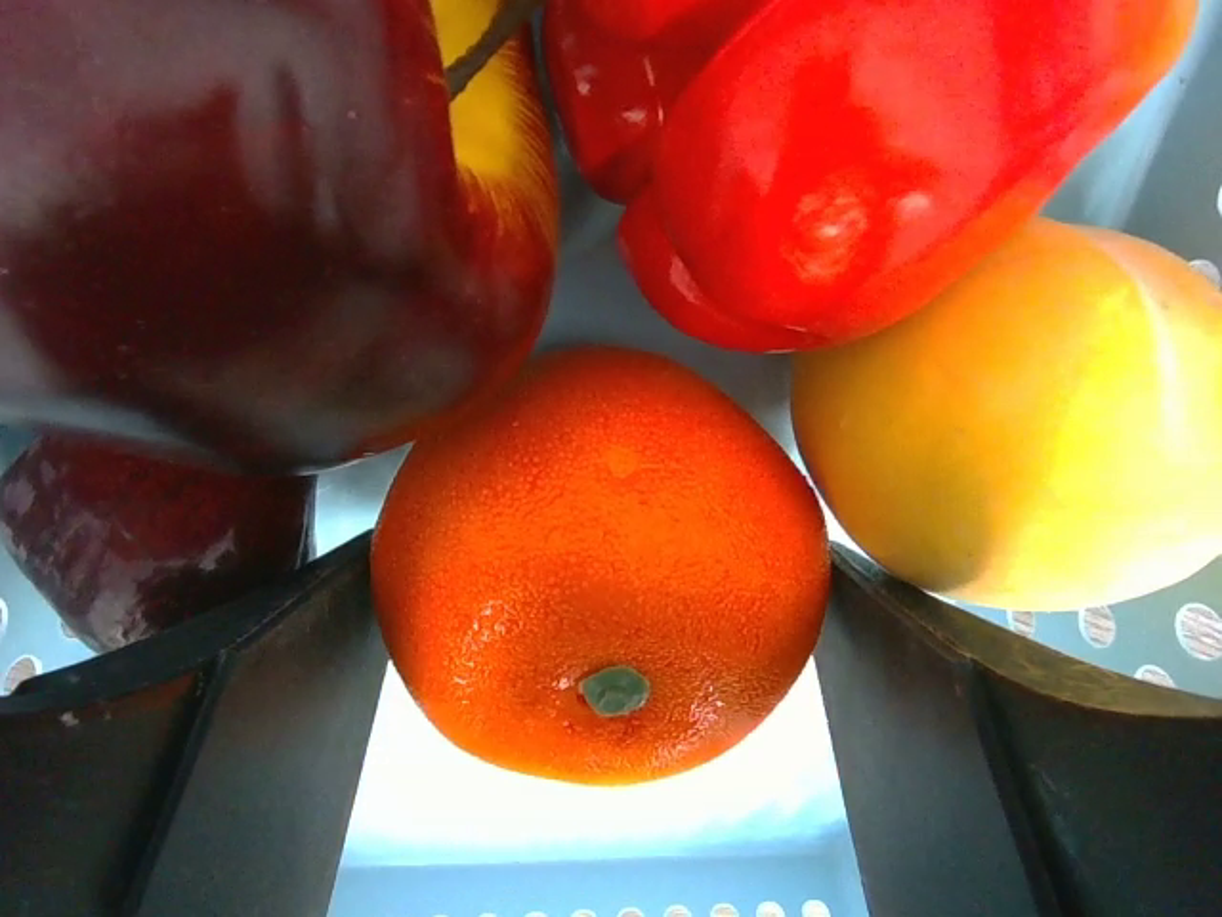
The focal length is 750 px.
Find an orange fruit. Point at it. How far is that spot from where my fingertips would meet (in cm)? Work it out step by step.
Where the fingertips would meet: pixel (600, 547), depth ~ 14.9 cm
Orange fruit: pixel (600, 553), depth ~ 10.2 cm
Ahead = object depth - fingertip depth = 10.2 - 14.9 = -4.7 cm
Right of the fingertips ~ 0.1 cm
Down from the fingertips ~ -0.5 cm
Total distance = sqrt(ahead**2 + right**2 + down**2) = sqrt((-4.7)**2 + 0.1**2 + (-0.5)**2) = 4.7 cm
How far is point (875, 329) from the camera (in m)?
0.085
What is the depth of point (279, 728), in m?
0.094
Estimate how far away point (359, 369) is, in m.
0.071
